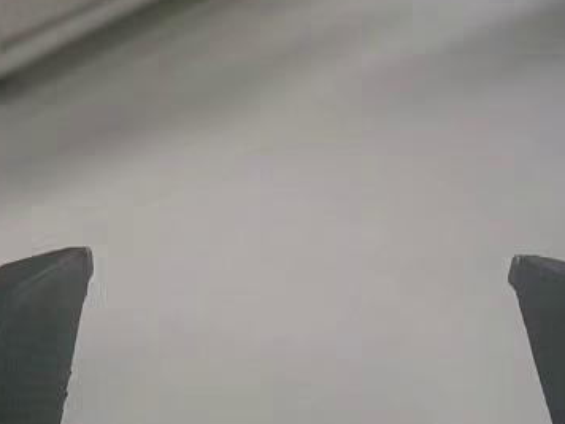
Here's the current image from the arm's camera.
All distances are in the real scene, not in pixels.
Between the spot at pixel <188, 54> and the spot at pixel <273, 91>, the distance is 0.048 meters.
The camera depth at the spot at pixel <19, 324> is 0.072 meters.
Between the spot at pixel <188, 54> and the spot at pixel <548, 396>, the greater distance from the camera belongs to the spot at pixel <188, 54>.
The distance between the lens and the spot at pixel <273, 91> is 0.261 meters.
